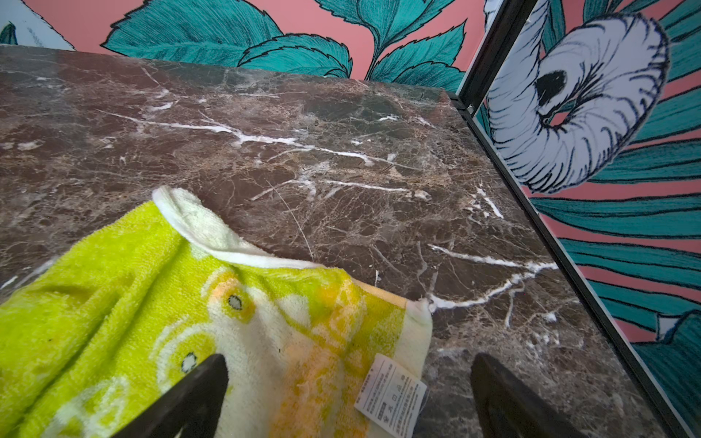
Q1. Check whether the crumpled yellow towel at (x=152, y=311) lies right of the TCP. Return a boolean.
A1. False

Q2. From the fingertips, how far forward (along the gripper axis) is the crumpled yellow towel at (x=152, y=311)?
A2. 47 mm.

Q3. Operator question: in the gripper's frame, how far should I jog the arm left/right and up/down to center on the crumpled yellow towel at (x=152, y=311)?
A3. 118 mm to the left; 21 mm down.

